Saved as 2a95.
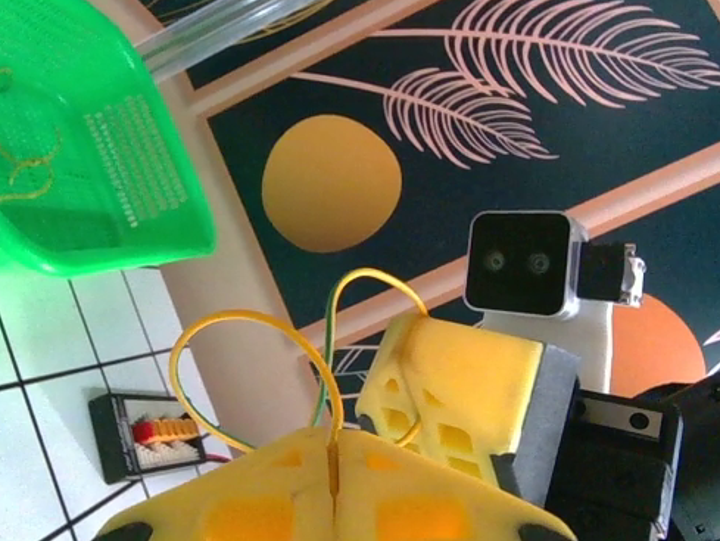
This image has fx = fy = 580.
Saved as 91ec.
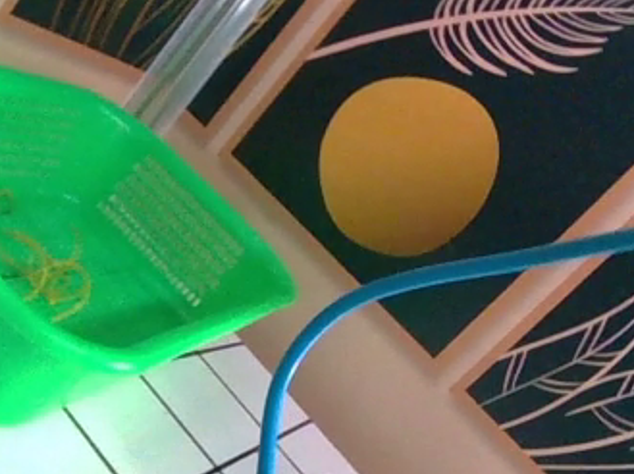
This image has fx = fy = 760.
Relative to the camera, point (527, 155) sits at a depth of 73 cm.
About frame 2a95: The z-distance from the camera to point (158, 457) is 48 cm.
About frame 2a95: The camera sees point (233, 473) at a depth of 8 cm.
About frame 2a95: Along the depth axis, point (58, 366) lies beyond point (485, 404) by 28 cm.
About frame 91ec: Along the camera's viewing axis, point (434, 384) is 75 cm out.
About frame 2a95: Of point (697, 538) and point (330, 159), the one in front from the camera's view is point (697, 538).
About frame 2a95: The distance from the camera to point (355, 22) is 74 cm.
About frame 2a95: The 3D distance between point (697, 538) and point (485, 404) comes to 15 cm.
